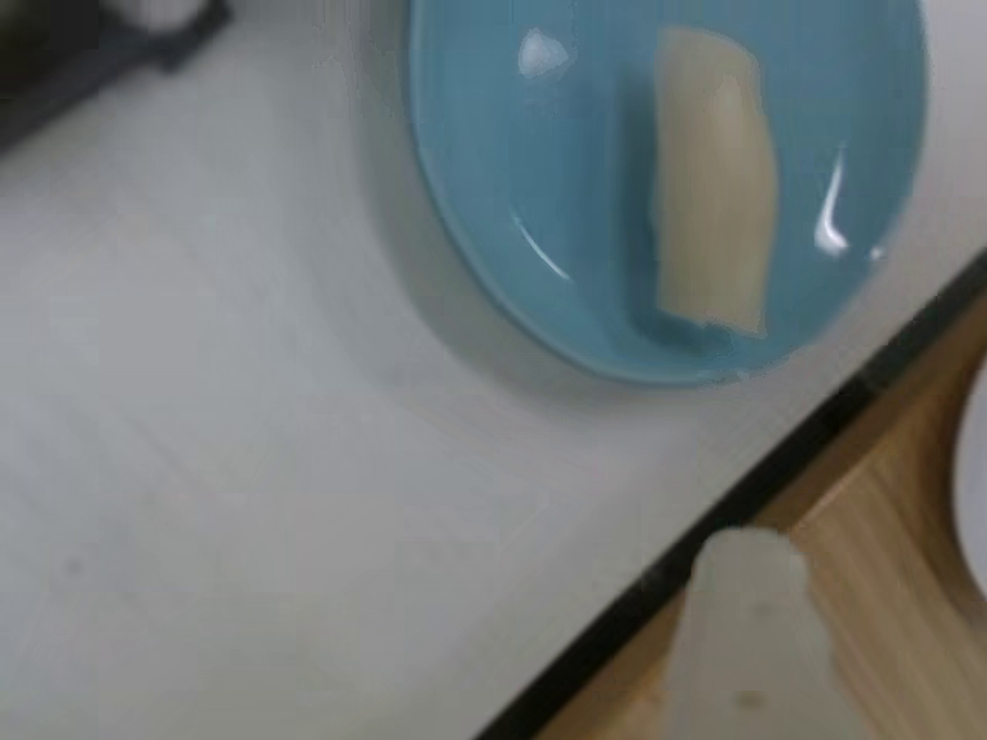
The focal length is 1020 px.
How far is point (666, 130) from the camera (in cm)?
34.6
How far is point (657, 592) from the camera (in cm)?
40.9
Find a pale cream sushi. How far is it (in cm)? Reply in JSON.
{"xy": [711, 178], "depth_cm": 34.1}
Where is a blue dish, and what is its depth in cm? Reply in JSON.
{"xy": [509, 139], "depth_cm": 34.6}
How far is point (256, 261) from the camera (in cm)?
32.4
